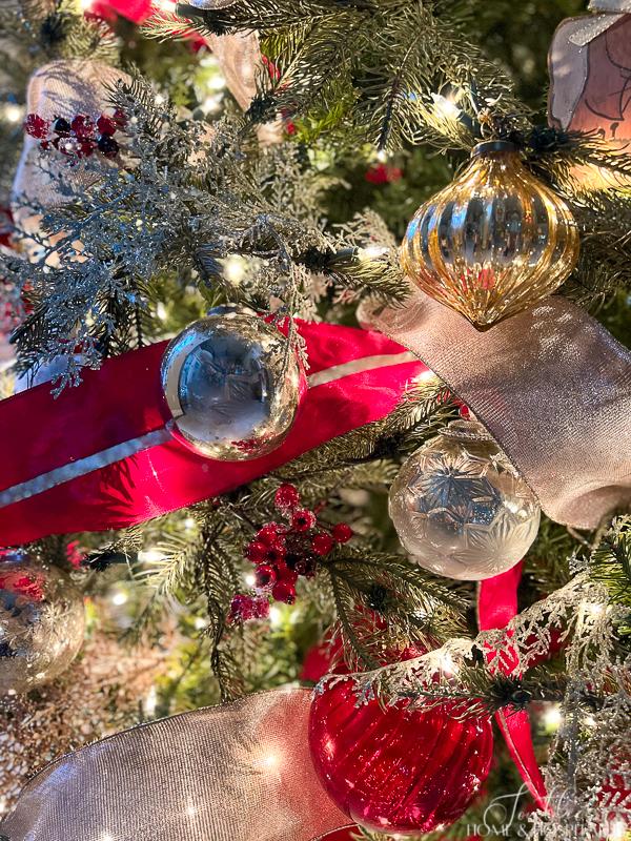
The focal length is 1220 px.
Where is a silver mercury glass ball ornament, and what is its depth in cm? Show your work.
Pixel: (463, 505)
Opposite edges: (433, 439), (494, 574)
Span in the image = √((494 − 433)² + (574 − 439)²) = 148 px
Real span ≈ 7.9 cm
Depth = focal length × real span ÷ span in the image = 1220 × 7.9 ÷ 148 = 65.1 cm
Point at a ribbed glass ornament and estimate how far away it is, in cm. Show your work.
Pixel: (398, 760)
Opposite edges: (309, 737), (482, 781)
Span in the image = √((482 − 309)² + (781 − 737)²) = 179 px
Real span ≈ 9.5 cm
Depth = focal length × real span ÷ span in the image = 1220 × 9.5 ÷ 179 = 64.7 cm
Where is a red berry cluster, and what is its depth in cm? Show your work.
Pixel: (288, 550)
Opposite edges: (233, 619), (314, 512)
Span in the image = √((314 − 233)² + (619 − 512)²) = 134 px
Real span ≈ 7.7 cm
Depth = focal length × real span ÷ span in the image = 1220 × 7.7 ÷ 134 = 70.1 cm
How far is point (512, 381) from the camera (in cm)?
62.9
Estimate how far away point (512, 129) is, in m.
0.599
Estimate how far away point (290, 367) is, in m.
0.624
